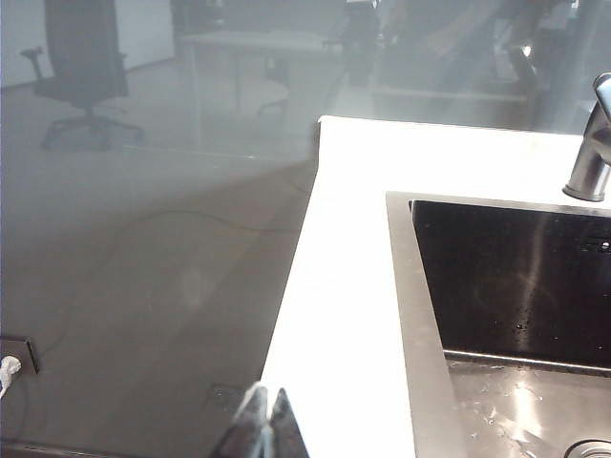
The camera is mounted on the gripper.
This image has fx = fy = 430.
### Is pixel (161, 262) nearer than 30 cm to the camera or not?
No.

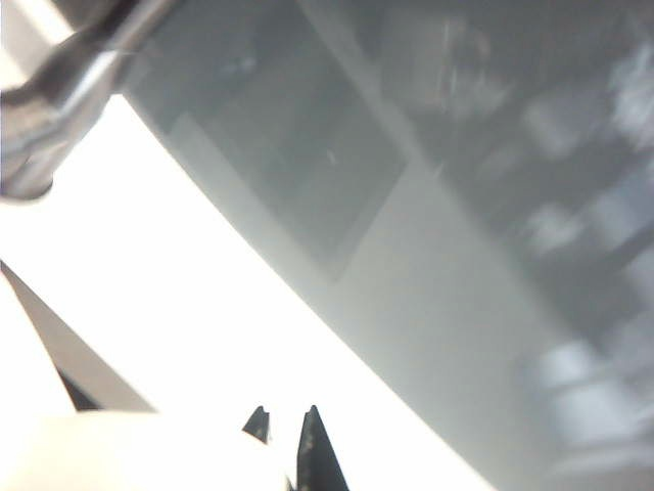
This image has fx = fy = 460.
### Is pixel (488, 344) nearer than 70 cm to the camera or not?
Yes.

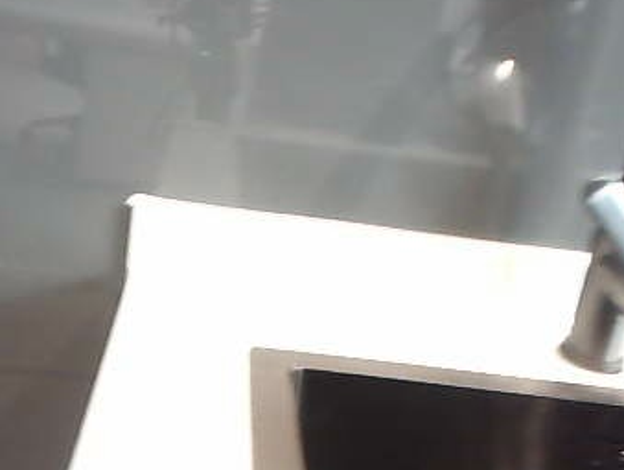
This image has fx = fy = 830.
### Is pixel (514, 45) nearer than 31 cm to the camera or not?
No.

